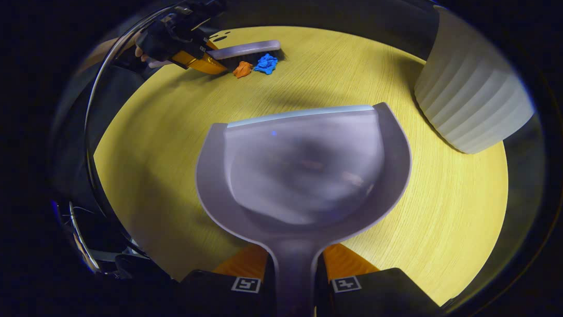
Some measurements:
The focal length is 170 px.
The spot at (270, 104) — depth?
~22.4 centimetres
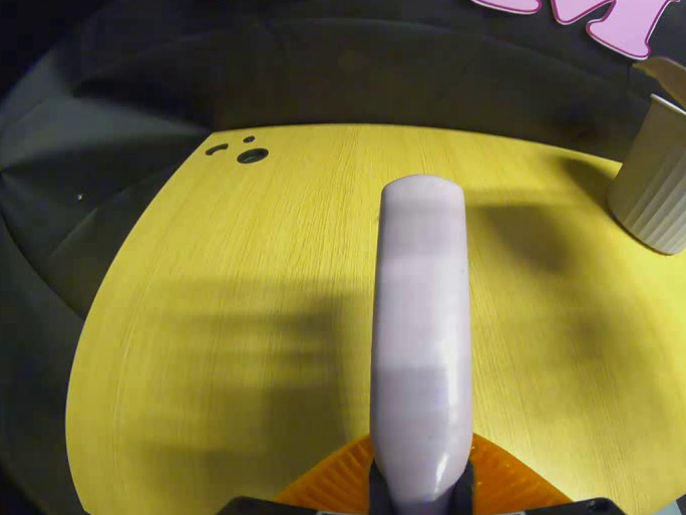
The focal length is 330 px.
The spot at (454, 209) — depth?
~13.3 centimetres
